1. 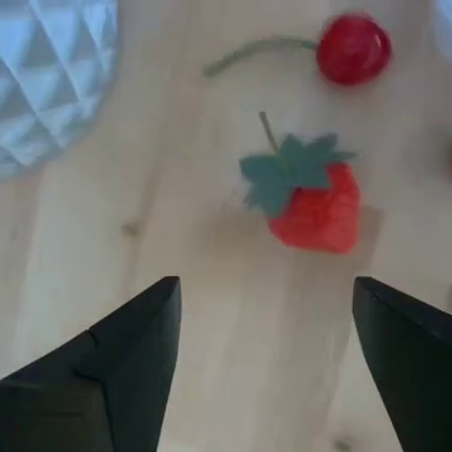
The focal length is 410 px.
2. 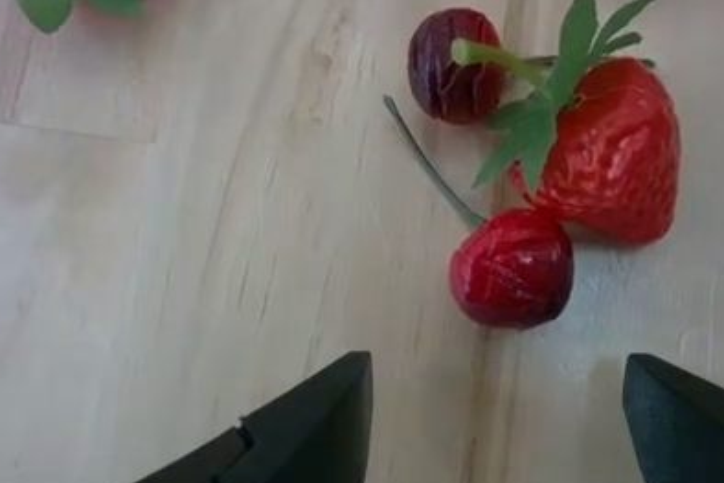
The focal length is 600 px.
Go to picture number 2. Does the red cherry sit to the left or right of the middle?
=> right
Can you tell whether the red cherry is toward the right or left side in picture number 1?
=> right
